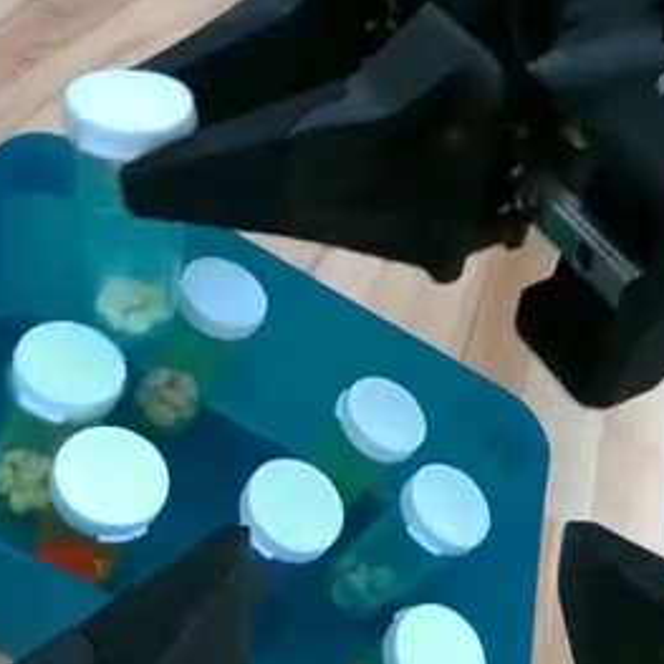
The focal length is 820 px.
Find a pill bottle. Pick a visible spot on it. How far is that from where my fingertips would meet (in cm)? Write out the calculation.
Where the fingertips would meet: pixel (417, 562), depth ≈ 11.0 cm
Pill bottle: pixel (109, 475), depth ≈ 18.9 cm
Forward = object depth - fingertip depth = 18.9 - 11.0 = 7.9 cm
Right of the fingertips ≈ -6.4 cm
Down from the fingertips ≈ -0.6 cm
Total distance = √(forward² + right² + down²) = √(7.9² + (-6.4)² + (-0.6)²) = 10.2 cm
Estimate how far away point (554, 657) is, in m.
0.306
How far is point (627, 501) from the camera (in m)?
0.380
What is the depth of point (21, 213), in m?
0.248
